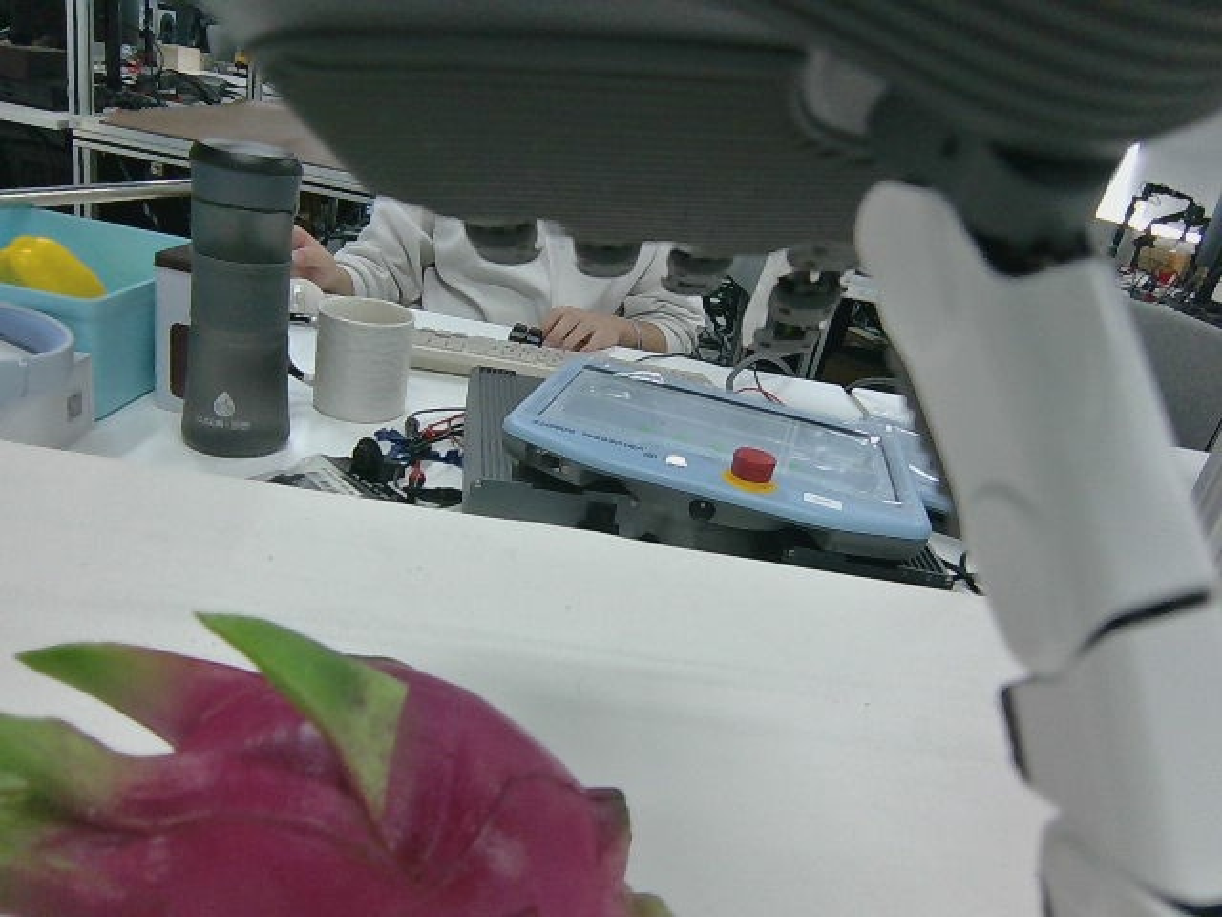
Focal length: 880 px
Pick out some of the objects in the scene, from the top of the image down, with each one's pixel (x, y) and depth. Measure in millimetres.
dark grey water bottle: [245, 193]; 615 mm
yellow fruit: [29, 262]; 755 mm
light blue plastic bin: [117, 329]; 688 mm
white keyboard: [445, 352]; 955 mm
white ribbed mug: [361, 371]; 787 mm
blue control panel: [716, 457]; 630 mm
pink dragon fruit: [319, 780]; 186 mm

